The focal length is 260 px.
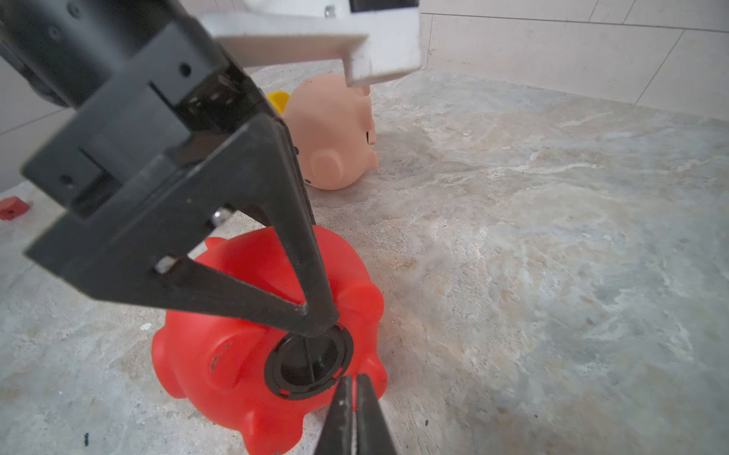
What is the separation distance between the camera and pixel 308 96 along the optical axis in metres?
0.249

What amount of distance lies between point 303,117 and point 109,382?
0.262 m

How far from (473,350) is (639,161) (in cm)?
29.6

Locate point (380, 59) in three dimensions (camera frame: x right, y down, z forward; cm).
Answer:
(1.2, -7.2, 10.9)

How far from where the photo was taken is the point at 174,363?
113 millimetres

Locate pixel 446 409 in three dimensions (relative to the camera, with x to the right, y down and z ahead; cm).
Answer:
(6.1, 10.2, 16.6)

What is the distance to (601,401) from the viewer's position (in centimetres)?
16.0

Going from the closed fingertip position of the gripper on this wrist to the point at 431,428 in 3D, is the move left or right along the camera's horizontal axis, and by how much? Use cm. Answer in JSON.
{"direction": "right", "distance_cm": 4.9}

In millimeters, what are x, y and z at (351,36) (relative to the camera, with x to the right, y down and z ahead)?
(-1, -78, 105)

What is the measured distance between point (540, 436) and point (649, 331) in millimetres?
112

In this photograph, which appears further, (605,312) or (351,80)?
(605,312)

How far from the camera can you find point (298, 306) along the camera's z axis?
0.345ft

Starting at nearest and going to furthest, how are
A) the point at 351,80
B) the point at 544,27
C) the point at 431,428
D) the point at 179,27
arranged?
the point at 179,27 < the point at 351,80 < the point at 431,428 < the point at 544,27

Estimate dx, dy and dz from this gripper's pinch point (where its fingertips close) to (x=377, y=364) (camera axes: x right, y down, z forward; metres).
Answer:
(0.014, 0.016, 0.053)

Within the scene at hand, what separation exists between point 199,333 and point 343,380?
61 millimetres

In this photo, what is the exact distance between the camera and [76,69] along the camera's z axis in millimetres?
80

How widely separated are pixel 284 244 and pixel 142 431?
0.197m

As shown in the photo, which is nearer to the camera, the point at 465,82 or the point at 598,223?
the point at 598,223

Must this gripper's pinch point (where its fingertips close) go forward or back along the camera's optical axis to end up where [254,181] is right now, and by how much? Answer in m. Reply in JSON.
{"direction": "back", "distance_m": 0.025}

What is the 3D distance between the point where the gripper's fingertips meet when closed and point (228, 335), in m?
0.051

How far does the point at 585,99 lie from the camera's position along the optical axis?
377 millimetres

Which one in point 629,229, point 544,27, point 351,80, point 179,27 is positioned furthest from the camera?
point 544,27

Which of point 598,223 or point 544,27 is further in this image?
point 544,27

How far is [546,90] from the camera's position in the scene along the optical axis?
0.406 m

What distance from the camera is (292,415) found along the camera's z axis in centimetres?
13.5

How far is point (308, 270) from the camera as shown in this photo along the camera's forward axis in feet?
0.307

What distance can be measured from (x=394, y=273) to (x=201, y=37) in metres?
0.198
